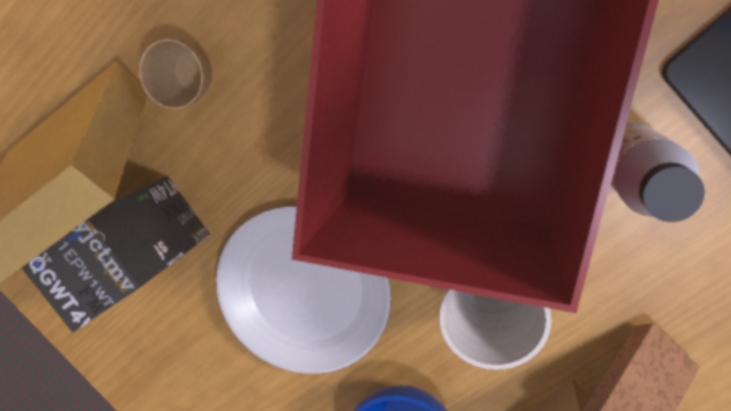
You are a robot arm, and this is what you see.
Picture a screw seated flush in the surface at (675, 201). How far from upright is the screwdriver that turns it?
0°.
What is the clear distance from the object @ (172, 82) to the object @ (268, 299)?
9.4 cm.
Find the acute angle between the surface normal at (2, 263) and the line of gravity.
27°.
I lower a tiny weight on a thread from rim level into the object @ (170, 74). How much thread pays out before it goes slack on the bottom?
3.6 cm.
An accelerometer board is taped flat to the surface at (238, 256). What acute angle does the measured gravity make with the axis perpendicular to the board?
28°.
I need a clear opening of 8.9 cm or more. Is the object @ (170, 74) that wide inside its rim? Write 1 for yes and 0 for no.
0
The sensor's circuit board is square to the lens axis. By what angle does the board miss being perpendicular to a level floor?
72°.
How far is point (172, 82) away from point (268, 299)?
18.3 cm.
